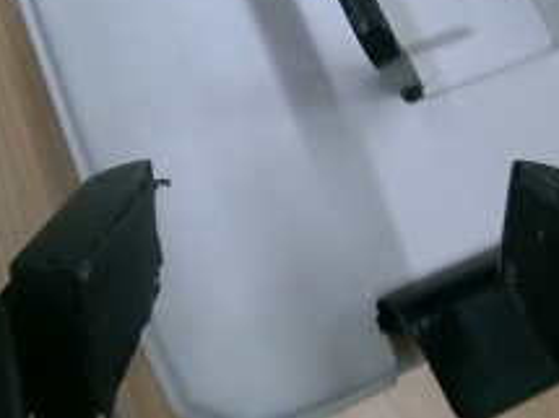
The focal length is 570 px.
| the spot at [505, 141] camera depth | 15 cm. |
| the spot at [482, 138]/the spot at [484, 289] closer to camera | The spot at [484, 289]. |
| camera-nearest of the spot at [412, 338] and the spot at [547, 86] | The spot at [412, 338]. |
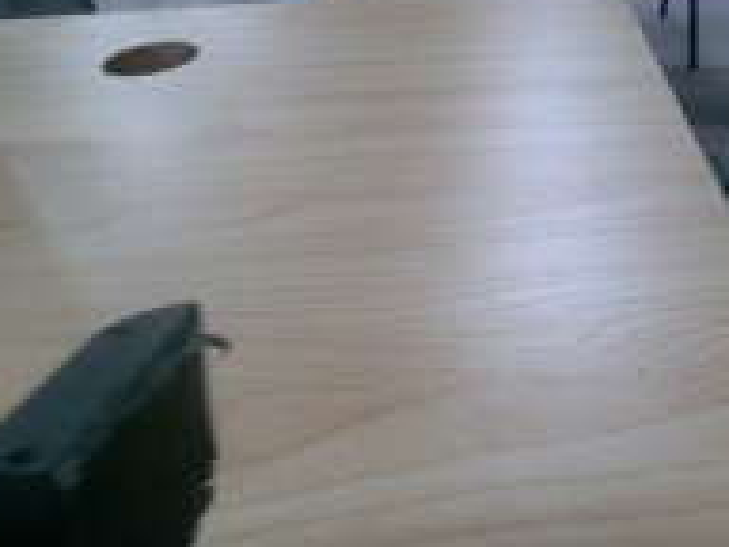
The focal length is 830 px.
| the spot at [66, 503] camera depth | 6 cm. |
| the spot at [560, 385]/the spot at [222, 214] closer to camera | The spot at [560, 385]. |
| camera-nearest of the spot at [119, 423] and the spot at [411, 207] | The spot at [119, 423]. |
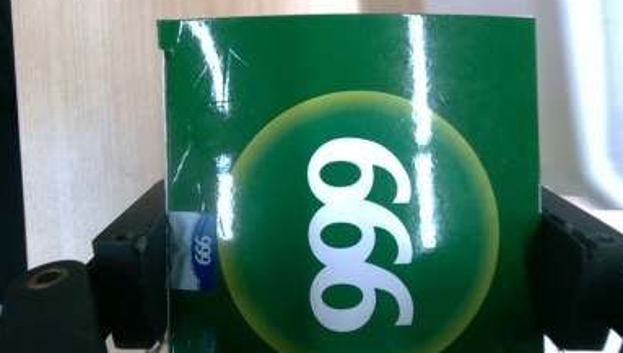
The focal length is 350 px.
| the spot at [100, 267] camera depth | 7 cm. |
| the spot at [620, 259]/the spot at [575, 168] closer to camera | The spot at [620, 259]. |
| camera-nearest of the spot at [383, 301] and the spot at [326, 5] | The spot at [383, 301]. |
